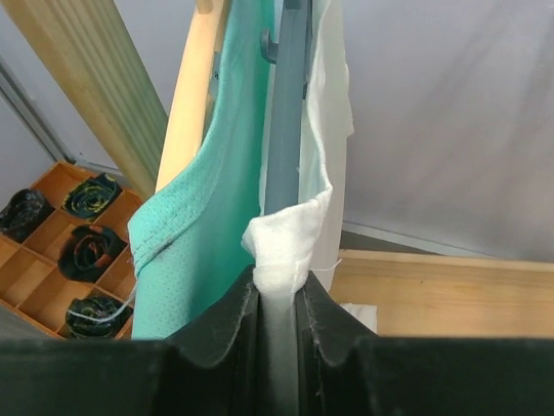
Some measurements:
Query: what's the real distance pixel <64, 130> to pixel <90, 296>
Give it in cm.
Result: 38.4
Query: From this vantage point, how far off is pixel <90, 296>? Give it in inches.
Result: 22.4
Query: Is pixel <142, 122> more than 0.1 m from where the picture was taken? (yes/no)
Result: Yes
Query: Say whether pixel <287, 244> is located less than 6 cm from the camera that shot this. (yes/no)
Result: No
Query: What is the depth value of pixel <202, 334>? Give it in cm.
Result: 8.3
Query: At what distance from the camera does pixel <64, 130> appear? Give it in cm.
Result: 79.1
